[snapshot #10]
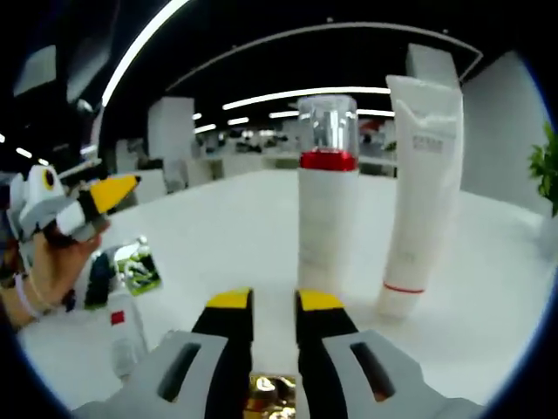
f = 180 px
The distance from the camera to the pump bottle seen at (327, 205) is 4 inches.
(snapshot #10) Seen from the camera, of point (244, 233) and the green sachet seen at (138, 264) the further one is point (244, 233).
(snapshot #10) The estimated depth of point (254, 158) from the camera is 108 inches.
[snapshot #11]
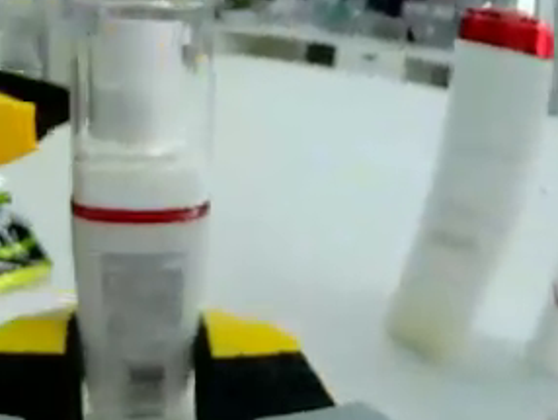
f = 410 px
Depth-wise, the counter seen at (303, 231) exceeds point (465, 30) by 5 inches.
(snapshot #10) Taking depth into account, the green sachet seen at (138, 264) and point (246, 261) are 6 inches apart.
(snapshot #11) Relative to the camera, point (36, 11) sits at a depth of 127 inches.
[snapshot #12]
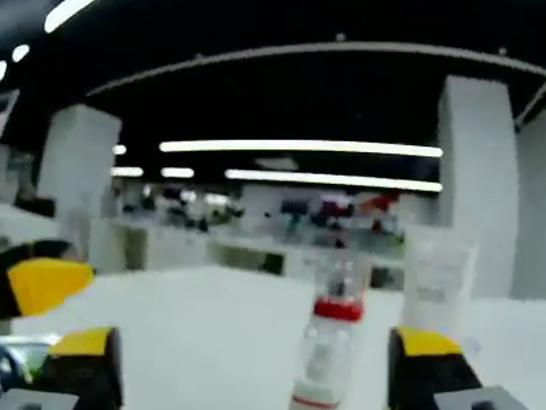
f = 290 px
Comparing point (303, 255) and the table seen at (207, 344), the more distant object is point (303, 255).
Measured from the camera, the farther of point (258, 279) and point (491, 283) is point (491, 283).
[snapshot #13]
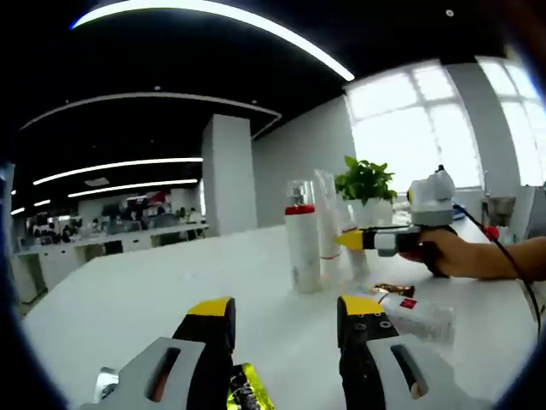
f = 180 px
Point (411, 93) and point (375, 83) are 22 inches apart.
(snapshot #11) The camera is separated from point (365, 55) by 85 inches.
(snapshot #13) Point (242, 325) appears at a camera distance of 7 inches.
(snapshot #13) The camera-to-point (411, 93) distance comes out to 58 inches.
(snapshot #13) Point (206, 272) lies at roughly 15 inches from the camera.
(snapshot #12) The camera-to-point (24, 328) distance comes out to 10 inches.
